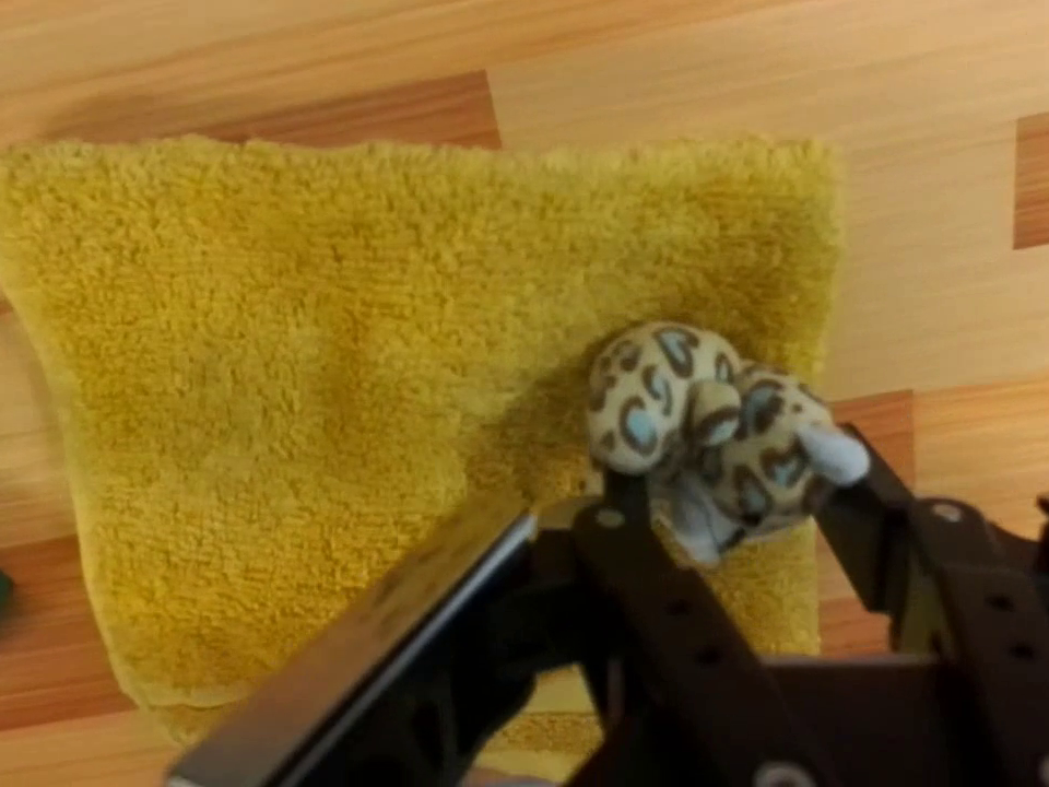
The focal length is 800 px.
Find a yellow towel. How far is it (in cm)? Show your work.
Pixel: (291, 361)
Edges: (66, 457), (837, 201)
Apparent size = sqrt((837 - 66)**2 + (457 - 201)**2) = 812 px
Physical size ~ 18.8 cm
Distance = focal length * physical size / apparent size = 800 * 18.8 / 812 = 18.5 cm
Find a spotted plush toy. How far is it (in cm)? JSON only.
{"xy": [673, 406], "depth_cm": 15.4}
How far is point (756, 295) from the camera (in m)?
0.174
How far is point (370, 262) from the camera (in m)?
0.172
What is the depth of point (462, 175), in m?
0.164
